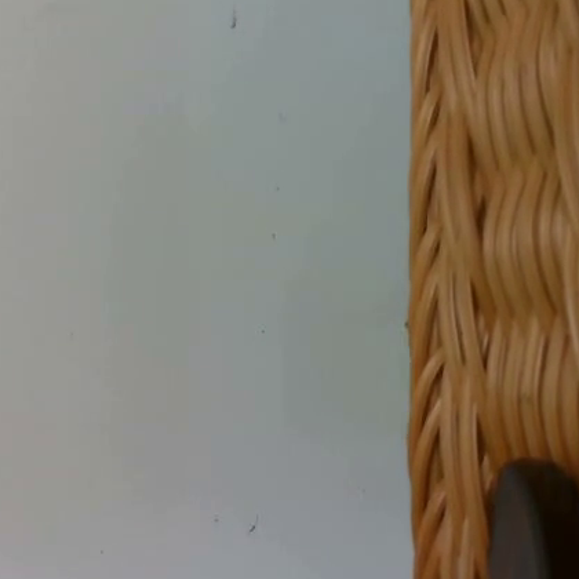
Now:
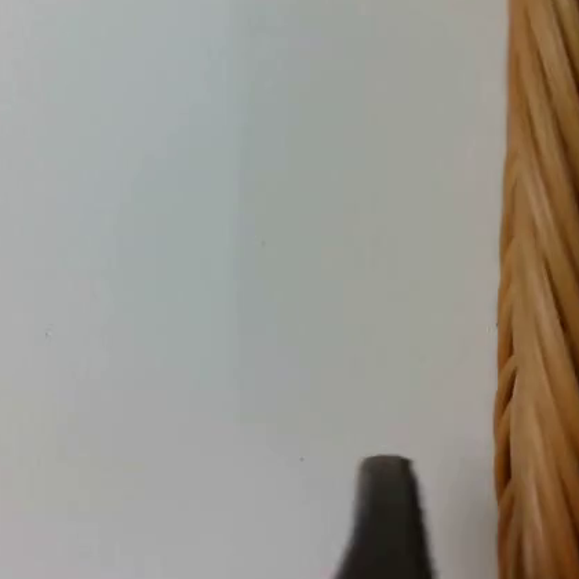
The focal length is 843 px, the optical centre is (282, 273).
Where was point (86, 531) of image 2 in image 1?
out of view
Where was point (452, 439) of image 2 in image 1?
out of view
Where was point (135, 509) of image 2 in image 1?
out of view
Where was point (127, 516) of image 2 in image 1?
out of view
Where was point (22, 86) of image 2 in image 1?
out of view
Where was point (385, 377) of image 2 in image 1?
out of view
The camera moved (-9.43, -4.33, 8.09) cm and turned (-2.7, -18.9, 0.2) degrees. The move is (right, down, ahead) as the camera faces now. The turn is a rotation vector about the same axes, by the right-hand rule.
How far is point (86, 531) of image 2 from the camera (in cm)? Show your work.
Same point in image 1: out of view, so can't triangulate
Depth by eye: about 16.8 cm
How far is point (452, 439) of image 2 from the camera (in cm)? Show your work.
Same point in image 1: out of view, so can't triangulate
Depth by eye: about 18.4 cm
